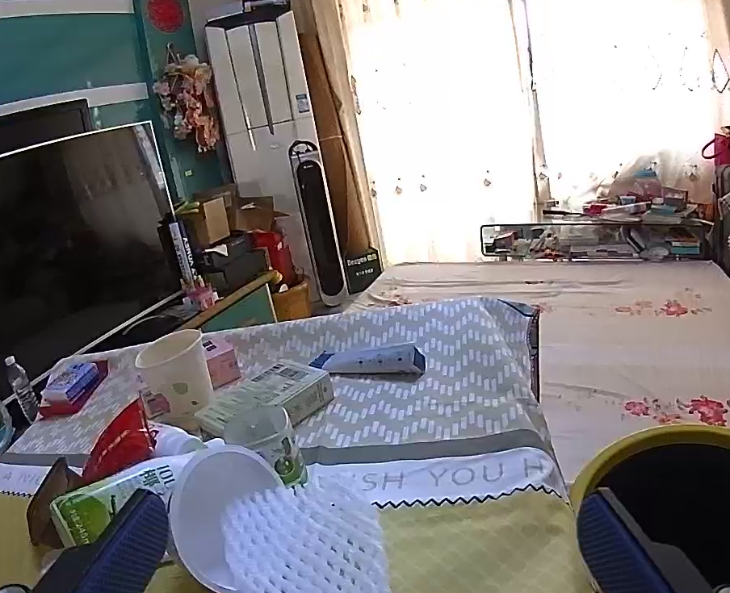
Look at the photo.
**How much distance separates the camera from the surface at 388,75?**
About 283.1 centimeters from the camera.

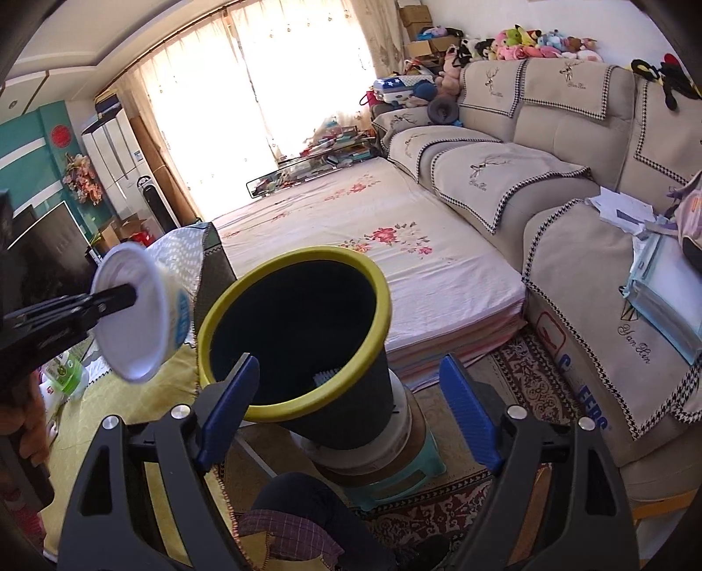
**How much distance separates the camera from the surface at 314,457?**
About 39.2 centimeters from the camera.

